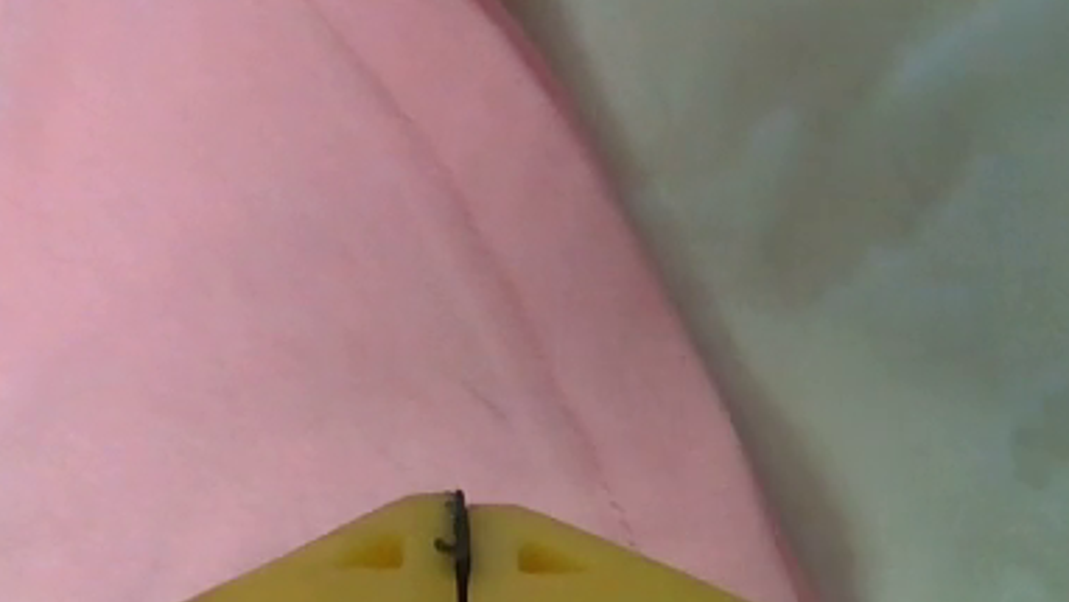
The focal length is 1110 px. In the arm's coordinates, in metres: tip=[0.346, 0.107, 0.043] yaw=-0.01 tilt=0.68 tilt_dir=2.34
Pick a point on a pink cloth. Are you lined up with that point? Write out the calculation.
Pink cloth: pixel (85, 208)
Going straight down, the gripper lands at: (615, 464)
Offset right in the image ≈ -0.082 m
Offset up in the image ≈ 0.027 m
Image right, in the arm's axes = (cos(yaw), sin(yaw)) = (cos(-0.01), sin(-0.01)) = (1.000, -0.010)
Image up, in the arm's axes = (-sin(yaw), cos(yaw)) = (0.010, 1.000)
Move = offset right × image right + offset up × image up = -0.082 × (1.000, -0.010) + 0.027 × (0.010, 1.000) = (-0.082, 0.028) m
New position = tip + move = (0.346, 0.107) + (-0.082, 0.028) = (0.264, 0.135) m
Distance to move = √((-0.082)² + 0.028²) = 0.087 m
Lined up (within 0.02 m)? 0.087 ≥ 0.02, so no
